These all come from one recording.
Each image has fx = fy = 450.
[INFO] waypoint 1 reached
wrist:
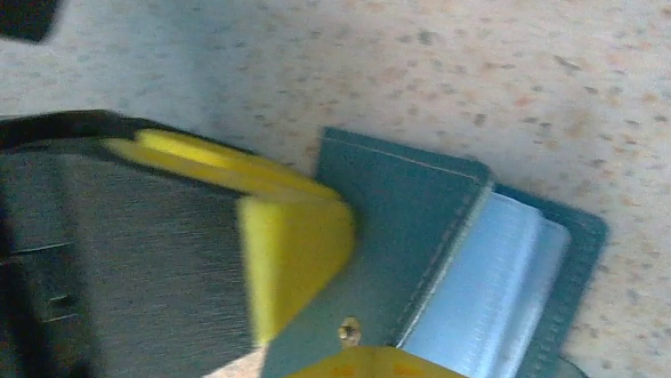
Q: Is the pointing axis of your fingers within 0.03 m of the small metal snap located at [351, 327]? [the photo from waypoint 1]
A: yep
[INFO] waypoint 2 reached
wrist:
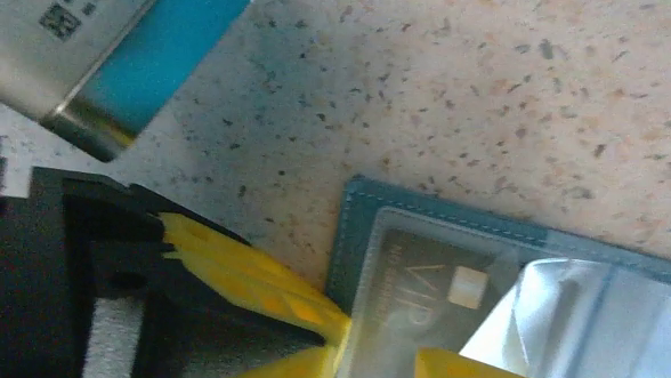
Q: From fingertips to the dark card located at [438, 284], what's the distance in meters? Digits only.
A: 0.044
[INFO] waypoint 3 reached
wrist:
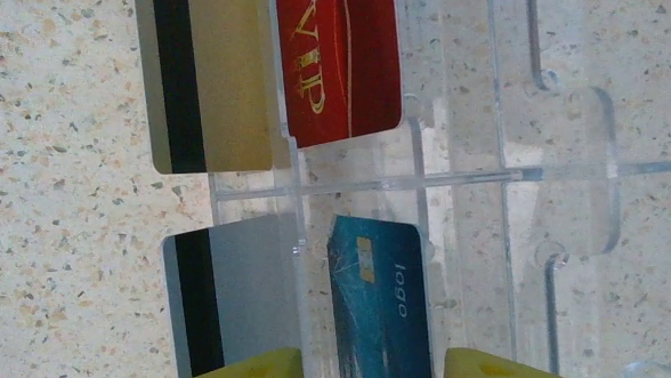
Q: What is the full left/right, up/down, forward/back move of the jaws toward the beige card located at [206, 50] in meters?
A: left 0.045; up 0.056; forward 0.058
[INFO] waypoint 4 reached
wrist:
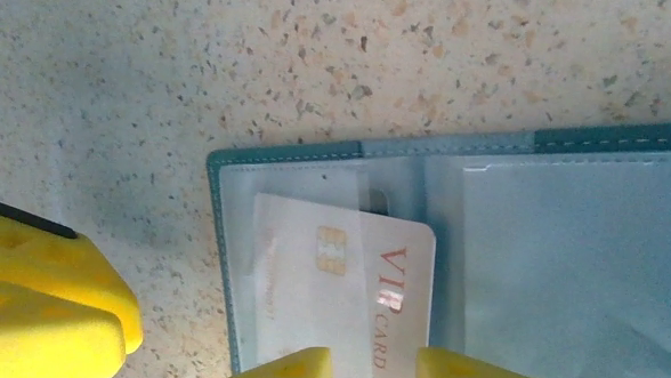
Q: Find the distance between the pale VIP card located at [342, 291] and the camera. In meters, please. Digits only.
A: 0.115
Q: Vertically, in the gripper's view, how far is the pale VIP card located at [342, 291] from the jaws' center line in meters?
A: up 0.001
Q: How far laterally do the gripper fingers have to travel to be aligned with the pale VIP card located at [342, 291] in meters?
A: left 0.008
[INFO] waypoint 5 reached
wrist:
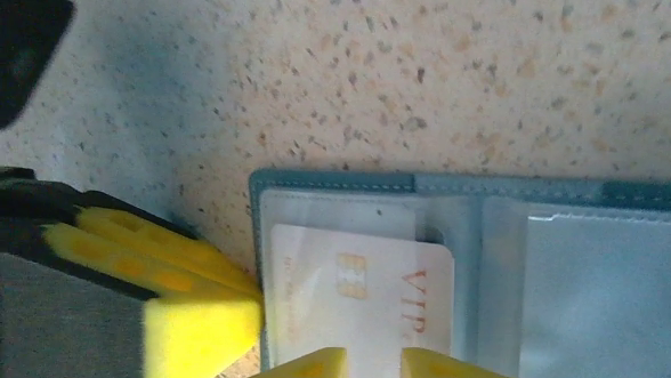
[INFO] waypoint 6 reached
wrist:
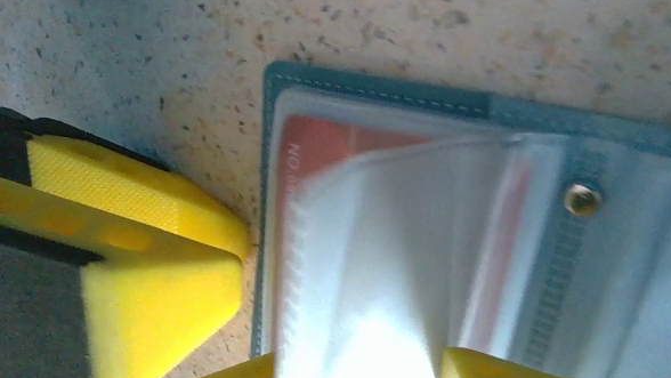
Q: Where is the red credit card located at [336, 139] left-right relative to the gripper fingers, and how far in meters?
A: left 0.008
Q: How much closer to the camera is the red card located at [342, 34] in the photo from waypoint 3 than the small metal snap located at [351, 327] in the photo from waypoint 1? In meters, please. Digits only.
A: 0.026
